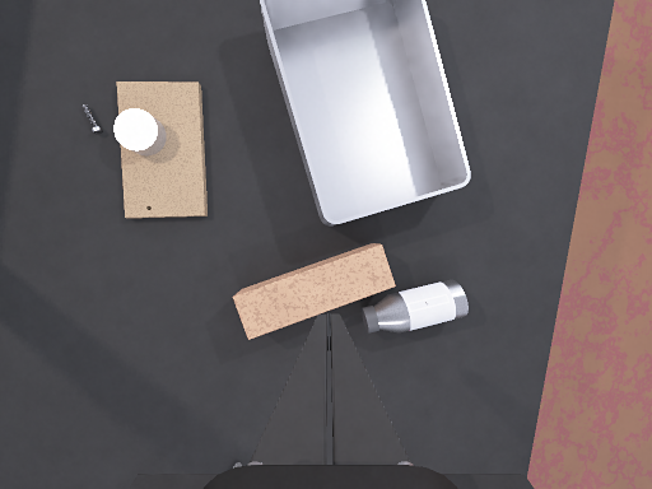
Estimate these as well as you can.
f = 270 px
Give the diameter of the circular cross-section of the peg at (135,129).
45 millimeters

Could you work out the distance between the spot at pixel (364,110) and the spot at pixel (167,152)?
239 millimeters

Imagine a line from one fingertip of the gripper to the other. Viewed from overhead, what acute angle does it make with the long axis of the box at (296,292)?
19°

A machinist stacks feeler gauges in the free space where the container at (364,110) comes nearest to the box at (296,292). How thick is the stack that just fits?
35 millimeters

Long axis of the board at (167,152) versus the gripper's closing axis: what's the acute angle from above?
88°

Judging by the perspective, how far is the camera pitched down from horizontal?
85°

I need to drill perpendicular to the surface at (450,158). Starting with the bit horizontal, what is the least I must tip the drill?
0°

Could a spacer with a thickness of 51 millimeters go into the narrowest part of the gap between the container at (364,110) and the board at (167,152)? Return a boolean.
true

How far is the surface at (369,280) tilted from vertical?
90°

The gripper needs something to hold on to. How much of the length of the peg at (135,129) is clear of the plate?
19 millimeters

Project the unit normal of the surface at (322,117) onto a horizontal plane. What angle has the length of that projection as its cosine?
90°

